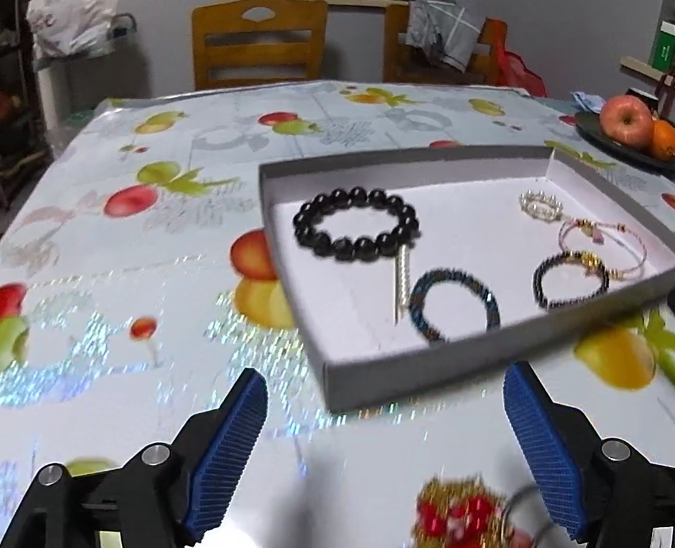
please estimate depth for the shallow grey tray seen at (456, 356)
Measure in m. ~0.167 m
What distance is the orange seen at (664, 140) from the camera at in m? ~0.429 m
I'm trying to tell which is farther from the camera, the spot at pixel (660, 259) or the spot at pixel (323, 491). the spot at pixel (660, 259)
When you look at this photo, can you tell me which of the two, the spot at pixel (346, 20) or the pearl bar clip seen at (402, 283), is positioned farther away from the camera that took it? the spot at pixel (346, 20)
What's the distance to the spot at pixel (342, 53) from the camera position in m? ~1.245 m
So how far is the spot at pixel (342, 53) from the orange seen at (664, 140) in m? ~1.101 m
